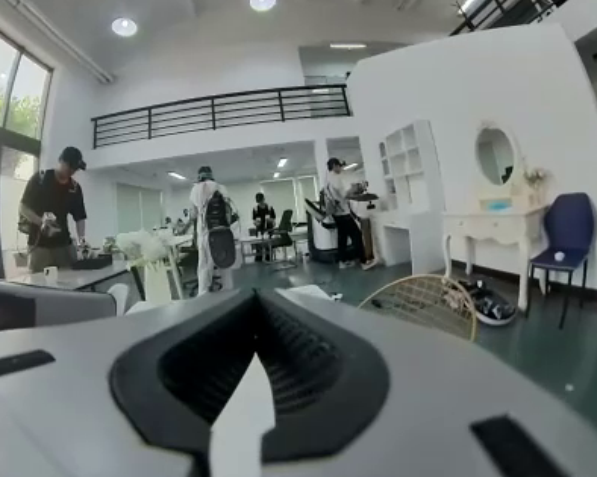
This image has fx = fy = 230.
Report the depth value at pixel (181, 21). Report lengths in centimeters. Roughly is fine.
338 centimeters
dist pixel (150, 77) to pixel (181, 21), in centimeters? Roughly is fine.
169 centimeters
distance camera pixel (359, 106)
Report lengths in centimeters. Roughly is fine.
385 centimeters
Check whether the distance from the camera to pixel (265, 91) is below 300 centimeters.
No
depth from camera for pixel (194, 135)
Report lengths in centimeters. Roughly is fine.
387 centimeters
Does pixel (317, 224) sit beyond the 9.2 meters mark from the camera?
No
